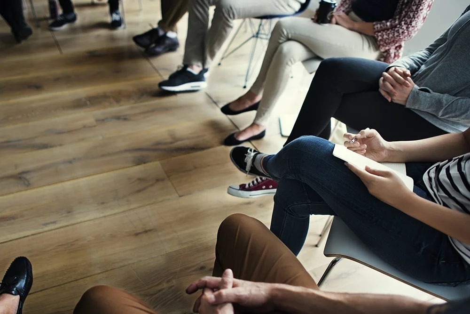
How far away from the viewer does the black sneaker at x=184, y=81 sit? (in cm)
324.5 cm
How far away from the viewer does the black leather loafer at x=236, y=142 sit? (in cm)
292.9 cm
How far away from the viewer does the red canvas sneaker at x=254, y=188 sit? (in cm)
262.1 cm
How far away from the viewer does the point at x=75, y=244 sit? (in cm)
240.1 cm
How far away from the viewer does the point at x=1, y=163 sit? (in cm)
271.0 cm
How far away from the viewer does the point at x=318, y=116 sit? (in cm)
242.7 cm
